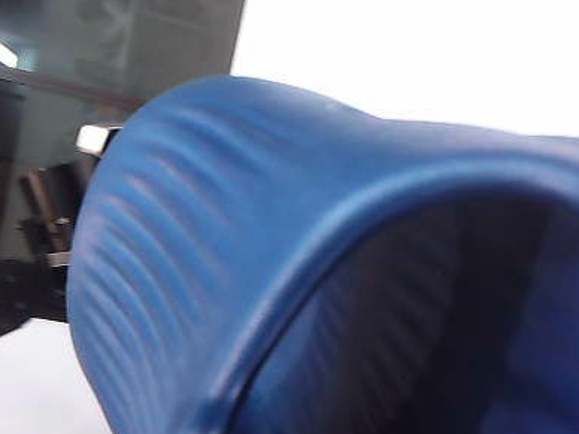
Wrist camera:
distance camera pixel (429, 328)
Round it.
Approx. 18 centimeters
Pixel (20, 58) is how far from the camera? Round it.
Approx. 286 centimeters
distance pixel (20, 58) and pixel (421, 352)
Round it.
Approx. 302 centimeters
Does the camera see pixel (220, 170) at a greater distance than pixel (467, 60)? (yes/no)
No
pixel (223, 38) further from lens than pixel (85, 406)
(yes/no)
Yes
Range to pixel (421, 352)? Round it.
Approx. 18 centimeters
